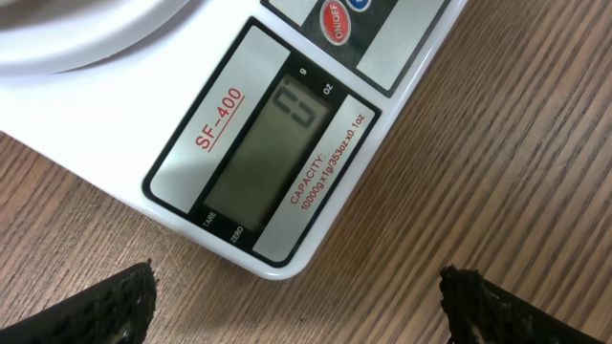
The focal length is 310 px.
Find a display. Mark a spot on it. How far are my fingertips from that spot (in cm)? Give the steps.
Where the fingertips would meet: at (304, 282), depth ≈ 9.5 cm
Display: at (255, 178), depth ≈ 10.6 cm
Ahead = object depth - fingertip depth = 10.6 - 9.5 = 1.1 cm
Right of the fingertips ≈ -1.7 cm
Down from the fingertips ≈ -3.2 cm
Total distance = √(ahead² + right² + down²) = √(1.1² + (-1.7)² + (-3.2)²) = 3.8 cm
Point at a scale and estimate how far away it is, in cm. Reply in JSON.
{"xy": [224, 125], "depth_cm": 10.2}
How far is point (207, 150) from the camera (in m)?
0.102
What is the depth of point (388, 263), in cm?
13.1
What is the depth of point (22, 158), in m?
0.116
